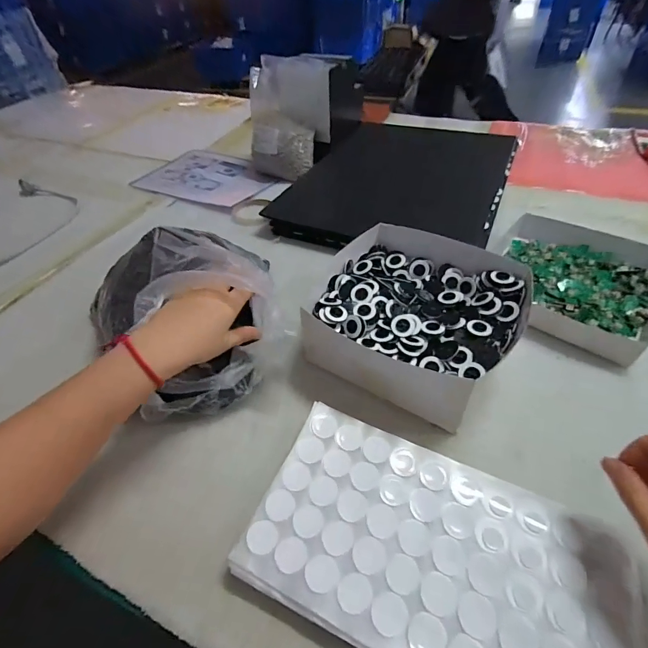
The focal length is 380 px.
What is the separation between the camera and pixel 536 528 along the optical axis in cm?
32.0

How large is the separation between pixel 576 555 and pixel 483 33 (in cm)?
220.8

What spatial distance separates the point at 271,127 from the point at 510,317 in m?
0.622

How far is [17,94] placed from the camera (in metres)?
1.896

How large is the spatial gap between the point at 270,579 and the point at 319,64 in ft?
2.716

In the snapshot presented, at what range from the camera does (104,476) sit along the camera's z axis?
0.401 meters

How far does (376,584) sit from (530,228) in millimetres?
559

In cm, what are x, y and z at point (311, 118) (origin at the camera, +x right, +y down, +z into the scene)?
(-2.6, -42.1, 77.9)

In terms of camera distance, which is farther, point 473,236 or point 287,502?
point 473,236

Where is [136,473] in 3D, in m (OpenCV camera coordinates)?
(-0.199, 0.159, 0.404)

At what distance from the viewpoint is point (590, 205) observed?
2.251 ft

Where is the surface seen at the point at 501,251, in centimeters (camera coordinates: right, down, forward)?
(28.3, -11.5, 60.4)

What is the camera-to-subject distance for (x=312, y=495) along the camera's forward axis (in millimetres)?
348

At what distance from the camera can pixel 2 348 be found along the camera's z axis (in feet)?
1.805

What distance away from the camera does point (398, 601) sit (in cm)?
29.3

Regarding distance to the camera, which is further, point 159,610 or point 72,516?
point 72,516

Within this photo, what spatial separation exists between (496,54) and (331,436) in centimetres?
273.0

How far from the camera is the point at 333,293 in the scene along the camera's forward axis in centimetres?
48.0

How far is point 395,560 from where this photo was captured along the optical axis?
311mm

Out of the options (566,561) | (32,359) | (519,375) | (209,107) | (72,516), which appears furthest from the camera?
(209,107)

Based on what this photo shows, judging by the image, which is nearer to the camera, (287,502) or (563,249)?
(287,502)

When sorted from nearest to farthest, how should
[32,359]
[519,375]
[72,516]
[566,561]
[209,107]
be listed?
1. [566,561]
2. [72,516]
3. [519,375]
4. [32,359]
5. [209,107]

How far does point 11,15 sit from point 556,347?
2.661 metres
